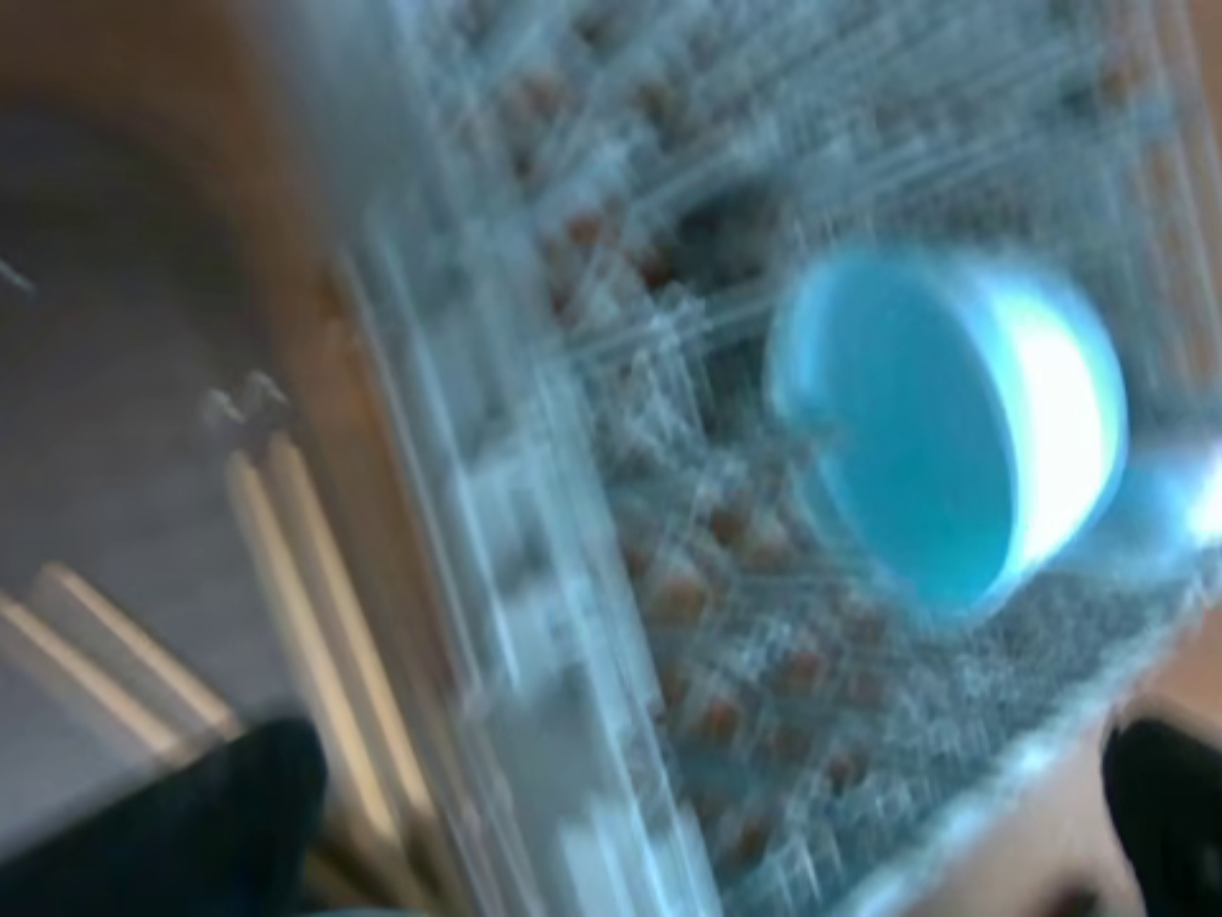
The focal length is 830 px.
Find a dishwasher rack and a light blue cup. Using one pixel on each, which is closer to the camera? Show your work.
Dishwasher rack: at (596, 161), depth ≈ 32.8 cm
Light blue cup: at (943, 368), depth ≈ 23.9 cm
Comparison: 23.9 < 32.8
Closer: light blue cup
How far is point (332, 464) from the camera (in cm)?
26.3
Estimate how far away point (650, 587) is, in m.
0.328
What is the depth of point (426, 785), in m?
0.272
